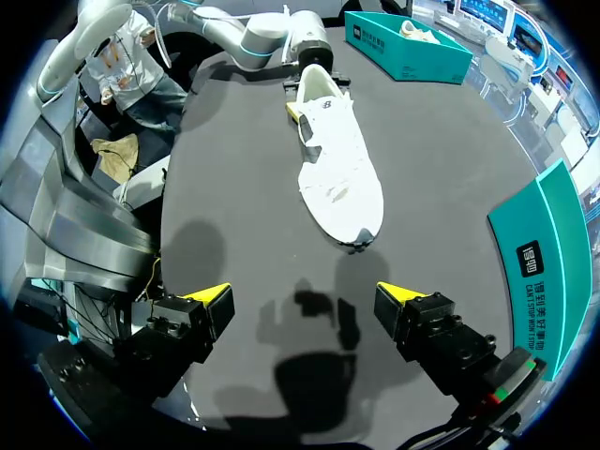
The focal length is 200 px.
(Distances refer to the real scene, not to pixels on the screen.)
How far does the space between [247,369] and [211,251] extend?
0.198 meters

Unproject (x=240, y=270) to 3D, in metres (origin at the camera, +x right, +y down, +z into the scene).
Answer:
(-0.095, 0.082, 0.279)

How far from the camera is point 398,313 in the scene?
0.081 metres

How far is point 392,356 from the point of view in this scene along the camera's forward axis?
204 mm

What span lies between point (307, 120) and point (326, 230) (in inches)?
6.10

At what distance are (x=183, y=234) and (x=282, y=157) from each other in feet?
0.759

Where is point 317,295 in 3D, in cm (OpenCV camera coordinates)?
(1.8, 10.8, 25.4)

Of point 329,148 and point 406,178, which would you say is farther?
point 406,178

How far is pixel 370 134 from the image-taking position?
1.118ft

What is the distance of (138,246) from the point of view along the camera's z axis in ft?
1.614

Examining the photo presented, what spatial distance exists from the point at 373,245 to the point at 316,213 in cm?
9.4

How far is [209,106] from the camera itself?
1.487ft

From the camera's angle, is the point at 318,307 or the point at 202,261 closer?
the point at 318,307

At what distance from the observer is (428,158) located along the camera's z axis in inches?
12.10

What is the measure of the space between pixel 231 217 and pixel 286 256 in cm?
11.6

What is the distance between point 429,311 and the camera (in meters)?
0.066

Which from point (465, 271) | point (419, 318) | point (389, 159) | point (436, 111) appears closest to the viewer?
point (419, 318)

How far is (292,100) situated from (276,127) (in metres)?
0.070

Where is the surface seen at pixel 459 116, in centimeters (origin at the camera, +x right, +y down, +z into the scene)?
(39.7, -25.3, 34.1)

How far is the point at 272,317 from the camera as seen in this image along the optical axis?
0.249 m

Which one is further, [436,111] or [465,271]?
[436,111]

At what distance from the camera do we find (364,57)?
470mm

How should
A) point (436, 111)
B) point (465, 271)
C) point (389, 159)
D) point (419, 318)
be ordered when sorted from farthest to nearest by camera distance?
point (436, 111) > point (389, 159) > point (465, 271) > point (419, 318)
